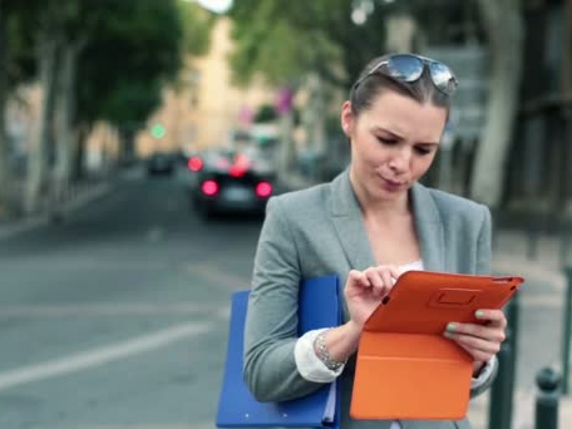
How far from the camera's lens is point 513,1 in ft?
85.6

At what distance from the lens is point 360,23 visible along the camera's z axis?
1358 inches

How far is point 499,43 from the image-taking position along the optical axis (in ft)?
87.3

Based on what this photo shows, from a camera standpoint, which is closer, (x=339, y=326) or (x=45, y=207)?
(x=339, y=326)

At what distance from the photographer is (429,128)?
223 cm

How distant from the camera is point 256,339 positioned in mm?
2320

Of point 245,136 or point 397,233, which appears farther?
point 245,136

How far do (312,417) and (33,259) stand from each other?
15399mm

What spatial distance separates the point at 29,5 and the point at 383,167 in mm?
23107

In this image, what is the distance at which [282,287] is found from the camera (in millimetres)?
2301

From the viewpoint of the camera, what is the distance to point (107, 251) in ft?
60.2

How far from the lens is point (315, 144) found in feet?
209

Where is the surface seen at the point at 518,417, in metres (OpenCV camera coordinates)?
(1.43, 1.25, 6.75)

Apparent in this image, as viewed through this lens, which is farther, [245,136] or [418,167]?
[245,136]

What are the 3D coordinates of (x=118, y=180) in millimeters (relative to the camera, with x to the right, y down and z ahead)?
(-9488, -1955, 62521)

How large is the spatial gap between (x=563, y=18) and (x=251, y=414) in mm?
31123

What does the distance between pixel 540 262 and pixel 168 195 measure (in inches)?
994

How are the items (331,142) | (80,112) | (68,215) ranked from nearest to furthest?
(68,215) < (80,112) < (331,142)

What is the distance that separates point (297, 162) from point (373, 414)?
77.2m

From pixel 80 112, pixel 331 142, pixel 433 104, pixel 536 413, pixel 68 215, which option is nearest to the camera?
pixel 433 104

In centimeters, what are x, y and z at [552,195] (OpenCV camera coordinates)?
(782, -57, 3210)

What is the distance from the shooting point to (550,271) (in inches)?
650

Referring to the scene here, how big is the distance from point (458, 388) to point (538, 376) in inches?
63.3
